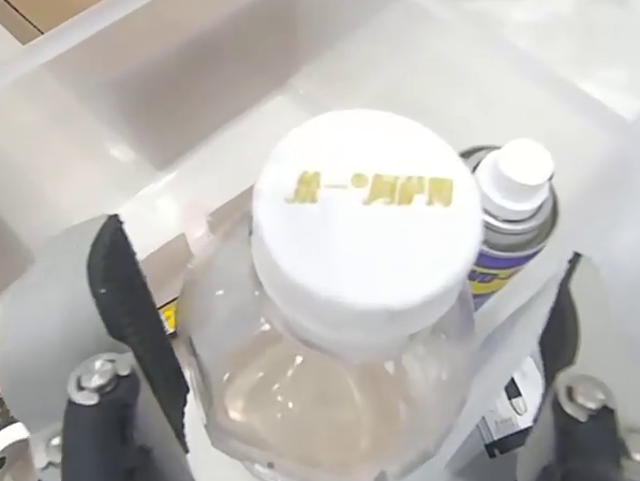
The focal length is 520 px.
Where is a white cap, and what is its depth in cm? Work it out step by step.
Pixel: (516, 174)
Edge pixels: (508, 142), (525, 216)
Size in the image = √((525 − 508)² + (216 − 142)²) = 76 px
Real size ≈ 2.3 cm
Depth = focal length × real size / size in the image = 520 × 2.3 / 76 = 15.7 cm
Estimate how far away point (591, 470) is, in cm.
7.8
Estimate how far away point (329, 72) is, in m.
0.29
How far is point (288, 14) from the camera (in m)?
0.27
